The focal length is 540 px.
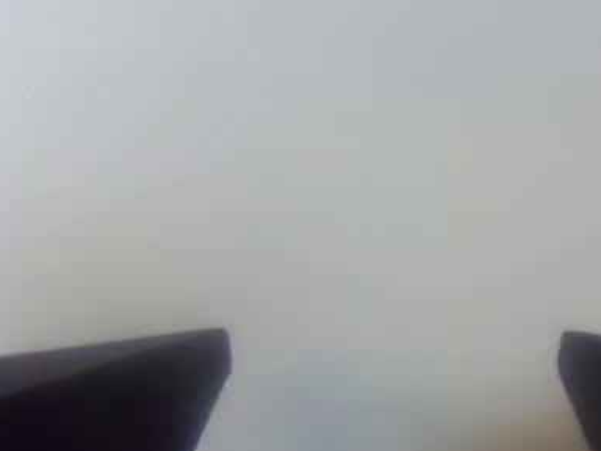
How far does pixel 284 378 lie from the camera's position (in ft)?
1.777

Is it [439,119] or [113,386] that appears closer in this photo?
[113,386]

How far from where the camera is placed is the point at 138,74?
0.463 m

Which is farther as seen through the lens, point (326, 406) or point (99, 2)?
point (326, 406)

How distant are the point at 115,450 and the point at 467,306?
1.707 ft

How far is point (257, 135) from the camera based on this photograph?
0.483 m

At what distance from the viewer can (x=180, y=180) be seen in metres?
0.486

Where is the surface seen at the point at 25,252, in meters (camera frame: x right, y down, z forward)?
(-0.277, 0.029, 0.487)

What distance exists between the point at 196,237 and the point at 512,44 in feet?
1.186

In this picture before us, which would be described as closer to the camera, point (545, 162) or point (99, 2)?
point (99, 2)

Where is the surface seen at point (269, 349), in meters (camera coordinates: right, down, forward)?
(-0.033, 0.125, 0.533)

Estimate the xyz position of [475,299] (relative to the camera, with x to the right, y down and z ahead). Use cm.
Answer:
(18.3, 8.0, 54.5)

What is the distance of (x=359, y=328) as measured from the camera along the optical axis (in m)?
0.537

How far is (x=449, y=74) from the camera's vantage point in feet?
1.598

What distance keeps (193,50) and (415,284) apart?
312mm

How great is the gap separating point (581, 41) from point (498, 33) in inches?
4.03

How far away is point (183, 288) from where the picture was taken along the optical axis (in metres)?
0.509

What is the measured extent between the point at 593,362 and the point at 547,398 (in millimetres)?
593

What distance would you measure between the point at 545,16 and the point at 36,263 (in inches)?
22.50

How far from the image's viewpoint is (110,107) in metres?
0.466

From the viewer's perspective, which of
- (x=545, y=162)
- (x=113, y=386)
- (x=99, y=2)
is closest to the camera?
(x=113, y=386)

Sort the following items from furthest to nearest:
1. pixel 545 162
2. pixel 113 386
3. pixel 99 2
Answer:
pixel 545 162 > pixel 99 2 > pixel 113 386

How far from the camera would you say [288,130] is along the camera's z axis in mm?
485
